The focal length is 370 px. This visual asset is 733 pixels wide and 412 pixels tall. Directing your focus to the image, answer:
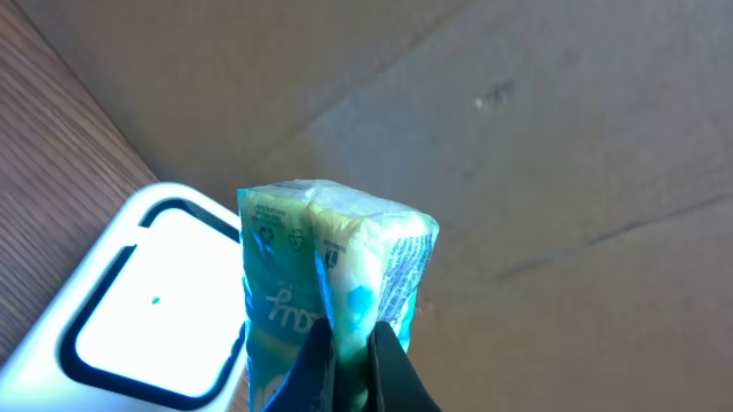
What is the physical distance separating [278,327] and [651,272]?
19.5cm

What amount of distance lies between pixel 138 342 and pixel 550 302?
8.44 inches

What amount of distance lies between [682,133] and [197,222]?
0.228 meters

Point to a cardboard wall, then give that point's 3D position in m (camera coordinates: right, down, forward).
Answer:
(550,137), at (0.093, -0.033, 0.183)

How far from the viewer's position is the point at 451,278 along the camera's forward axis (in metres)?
0.234

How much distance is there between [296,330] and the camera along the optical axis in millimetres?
100

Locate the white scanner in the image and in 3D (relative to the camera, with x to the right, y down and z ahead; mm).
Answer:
(127, 309), at (-99, 45, 155)

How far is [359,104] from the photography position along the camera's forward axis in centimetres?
21.0

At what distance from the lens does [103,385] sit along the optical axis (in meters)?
0.143

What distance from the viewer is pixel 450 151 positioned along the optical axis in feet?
0.665

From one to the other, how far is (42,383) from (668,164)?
0.896ft

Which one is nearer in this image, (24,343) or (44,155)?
(24,343)

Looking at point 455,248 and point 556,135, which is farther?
point 455,248

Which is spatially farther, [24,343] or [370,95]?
[370,95]

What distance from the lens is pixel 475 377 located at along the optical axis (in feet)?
0.847

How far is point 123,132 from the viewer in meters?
0.276

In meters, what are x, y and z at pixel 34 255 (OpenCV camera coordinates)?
(-0.178, 0.028, 0.199)

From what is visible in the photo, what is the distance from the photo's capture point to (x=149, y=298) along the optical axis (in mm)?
162

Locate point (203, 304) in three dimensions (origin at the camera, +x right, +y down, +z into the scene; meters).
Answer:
(-0.076, 0.048, 0.176)
